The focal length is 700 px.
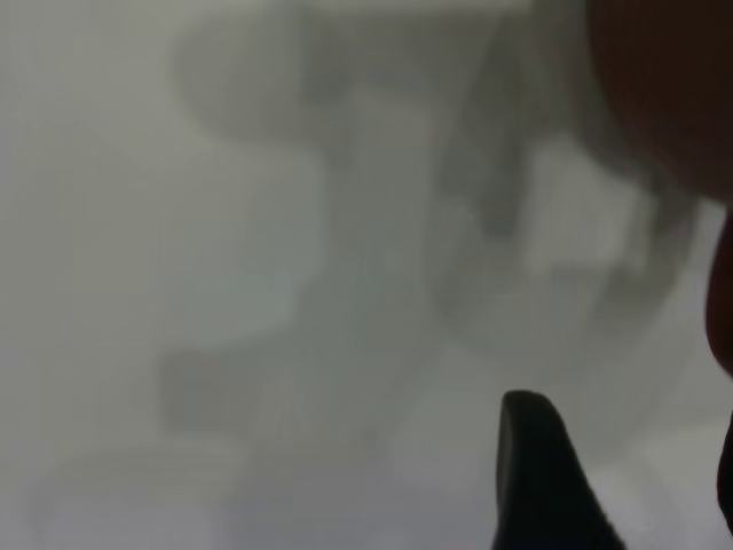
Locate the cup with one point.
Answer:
(670, 92)

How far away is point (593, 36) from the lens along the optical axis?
0.558ft

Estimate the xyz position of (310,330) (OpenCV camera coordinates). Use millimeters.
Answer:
(-17, 13, 185)

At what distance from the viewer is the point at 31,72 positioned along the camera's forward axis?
16.6cm

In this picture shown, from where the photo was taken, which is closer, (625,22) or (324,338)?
(625,22)

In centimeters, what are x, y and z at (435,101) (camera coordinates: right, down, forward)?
(1.5, -4.4, 16.9)

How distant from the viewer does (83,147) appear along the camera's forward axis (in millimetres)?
171

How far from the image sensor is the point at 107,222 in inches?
6.94

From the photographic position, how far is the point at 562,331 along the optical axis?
0.187 metres

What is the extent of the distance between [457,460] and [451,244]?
0.062 metres

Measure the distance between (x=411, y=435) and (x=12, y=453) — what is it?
11.0 cm

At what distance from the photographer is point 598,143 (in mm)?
175

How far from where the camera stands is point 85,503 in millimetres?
199

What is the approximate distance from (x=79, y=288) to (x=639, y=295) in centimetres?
14.5

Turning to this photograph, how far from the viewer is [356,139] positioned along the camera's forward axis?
0.172m

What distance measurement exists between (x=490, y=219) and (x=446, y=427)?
0.059 meters
